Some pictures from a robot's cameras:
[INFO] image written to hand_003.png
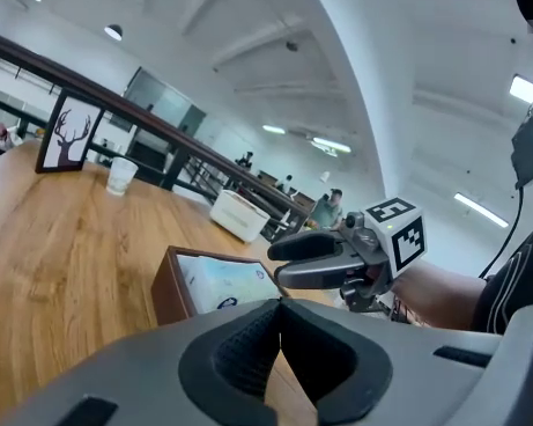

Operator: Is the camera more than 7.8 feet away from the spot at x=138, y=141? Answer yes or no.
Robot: Yes.
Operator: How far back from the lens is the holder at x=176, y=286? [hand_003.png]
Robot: Around 0.6 feet.
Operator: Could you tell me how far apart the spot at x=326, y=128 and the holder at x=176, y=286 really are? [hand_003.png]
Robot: Around 17.1 feet.
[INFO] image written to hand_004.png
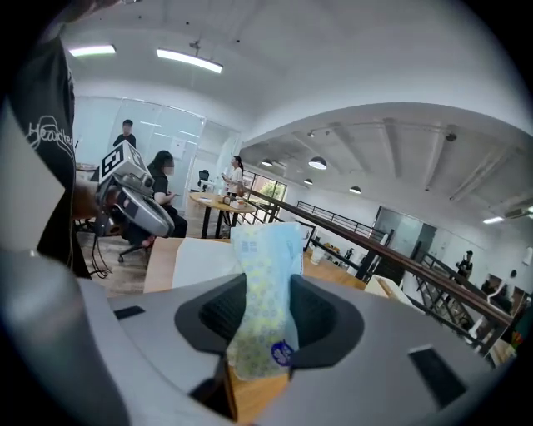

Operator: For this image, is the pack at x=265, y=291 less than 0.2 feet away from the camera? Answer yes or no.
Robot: No.
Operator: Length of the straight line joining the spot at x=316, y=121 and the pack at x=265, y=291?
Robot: Around 6.4 feet.
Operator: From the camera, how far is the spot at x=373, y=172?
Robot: Around 15.0 feet.
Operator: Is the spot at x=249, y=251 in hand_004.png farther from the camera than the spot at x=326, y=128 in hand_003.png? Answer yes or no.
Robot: No.
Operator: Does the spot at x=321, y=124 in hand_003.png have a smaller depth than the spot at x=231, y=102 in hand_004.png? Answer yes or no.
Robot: No.
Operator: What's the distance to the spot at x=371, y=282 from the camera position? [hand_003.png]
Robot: Around 0.6 feet.
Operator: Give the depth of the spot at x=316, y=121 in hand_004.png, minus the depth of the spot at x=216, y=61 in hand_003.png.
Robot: -8.5 feet.
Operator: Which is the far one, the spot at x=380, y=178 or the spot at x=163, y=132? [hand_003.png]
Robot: The spot at x=380, y=178.
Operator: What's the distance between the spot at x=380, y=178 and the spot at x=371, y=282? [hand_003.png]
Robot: Around 10.3 feet.
